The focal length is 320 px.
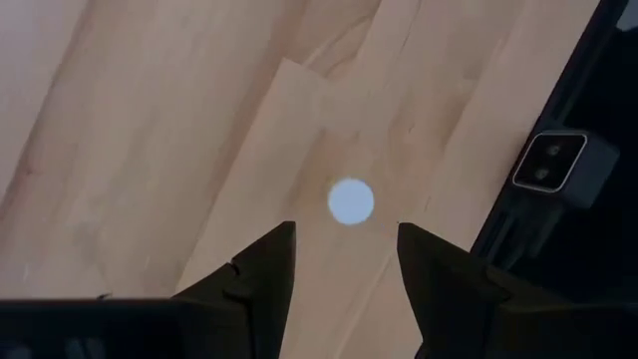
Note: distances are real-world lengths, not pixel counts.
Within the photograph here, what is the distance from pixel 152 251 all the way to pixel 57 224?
7.1cm

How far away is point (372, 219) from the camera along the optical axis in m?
0.25

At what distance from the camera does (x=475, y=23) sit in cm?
23.7

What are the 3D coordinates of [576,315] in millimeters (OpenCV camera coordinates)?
(33, 17, 41)

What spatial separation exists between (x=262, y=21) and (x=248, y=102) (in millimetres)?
58

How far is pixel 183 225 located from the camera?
24.3 cm

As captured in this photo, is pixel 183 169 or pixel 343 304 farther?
pixel 343 304

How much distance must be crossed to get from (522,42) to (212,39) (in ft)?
0.75

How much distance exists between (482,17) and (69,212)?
0.34 metres

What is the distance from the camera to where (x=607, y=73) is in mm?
247

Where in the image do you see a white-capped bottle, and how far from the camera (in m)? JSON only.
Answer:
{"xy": [351, 202], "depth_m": 0.183}

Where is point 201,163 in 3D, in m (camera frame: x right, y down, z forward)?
(-0.088, -0.015, 0.238)

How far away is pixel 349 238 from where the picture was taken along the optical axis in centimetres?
25.2

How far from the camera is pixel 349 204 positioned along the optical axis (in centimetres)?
18.3

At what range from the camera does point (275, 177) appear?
243 millimetres

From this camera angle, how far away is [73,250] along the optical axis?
24.1 centimetres
